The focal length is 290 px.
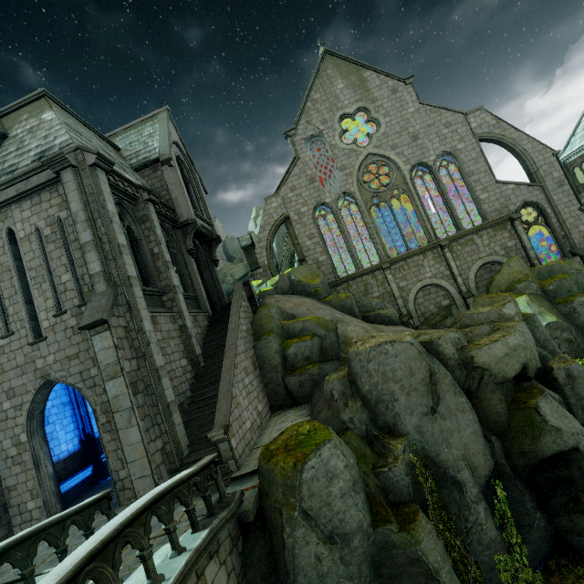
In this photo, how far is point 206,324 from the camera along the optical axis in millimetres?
16500

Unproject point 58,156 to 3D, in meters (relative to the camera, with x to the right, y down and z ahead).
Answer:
(-8.23, -4.79, 10.31)

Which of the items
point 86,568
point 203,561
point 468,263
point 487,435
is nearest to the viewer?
point 86,568

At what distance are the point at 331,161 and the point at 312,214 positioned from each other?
16.8ft

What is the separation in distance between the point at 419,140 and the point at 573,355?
19191 millimetres

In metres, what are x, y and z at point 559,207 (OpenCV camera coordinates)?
(21.11, -6.65, 23.02)

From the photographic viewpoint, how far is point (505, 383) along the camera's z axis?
10.2 metres

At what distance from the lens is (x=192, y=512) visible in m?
5.88

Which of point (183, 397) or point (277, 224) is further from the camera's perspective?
point (277, 224)

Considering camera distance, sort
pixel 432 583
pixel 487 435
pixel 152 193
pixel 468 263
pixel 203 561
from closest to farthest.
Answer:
pixel 203 561 → pixel 432 583 → pixel 487 435 → pixel 152 193 → pixel 468 263

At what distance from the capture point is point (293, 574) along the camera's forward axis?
6.13 m

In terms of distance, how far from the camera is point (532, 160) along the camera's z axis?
23.5 m

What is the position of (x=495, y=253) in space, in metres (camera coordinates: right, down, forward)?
(16.20, -3.09, 23.30)

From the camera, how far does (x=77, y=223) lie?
10445mm

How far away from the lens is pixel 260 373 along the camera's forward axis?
14664 millimetres

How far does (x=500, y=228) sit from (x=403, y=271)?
8.23 m

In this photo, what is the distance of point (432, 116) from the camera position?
24922 mm

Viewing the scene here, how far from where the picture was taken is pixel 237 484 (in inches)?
332

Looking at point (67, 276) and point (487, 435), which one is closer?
point (487, 435)

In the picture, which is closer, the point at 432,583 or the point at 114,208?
the point at 432,583

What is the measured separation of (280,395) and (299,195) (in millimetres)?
17991

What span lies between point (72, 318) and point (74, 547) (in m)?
7.03

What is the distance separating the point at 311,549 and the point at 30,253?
534 inches
